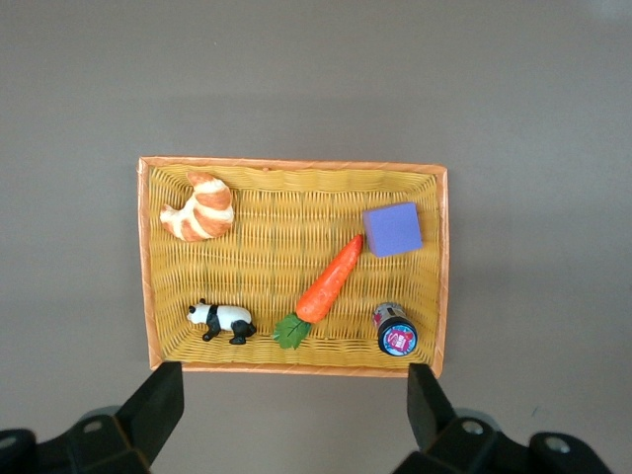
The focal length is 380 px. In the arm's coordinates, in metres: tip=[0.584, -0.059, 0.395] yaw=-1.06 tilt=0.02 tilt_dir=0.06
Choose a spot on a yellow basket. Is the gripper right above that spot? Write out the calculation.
Yellow basket: pixel (299, 209)
Spot straight below the gripper: (310, 264)
Error right in the picture ≈ -0.014 m
Error up in the picture ≈ 0.079 m
Picture right, in the arm's axes = (cos(yaw), sin(yaw)) = (cos(-1.06), sin(-1.06)) = (0.489, -0.872)
Picture up, in the arm's axes = (-sin(yaw), cos(yaw)) = (0.872, 0.489)
Move = error right · picture right + error up · picture up = -0.014 · (0.489, -0.872) + 0.079 · (0.872, 0.489) = (0.062, 0.051) m
Target = tip + move = (0.584, -0.059) + (0.062, 0.051) = (0.646, -0.008) m
Distance to move = √(0.062² + 0.051²) = 0.080 m
Lined up (within 0.02 m)? 0.080 ≥ 0.02, so no
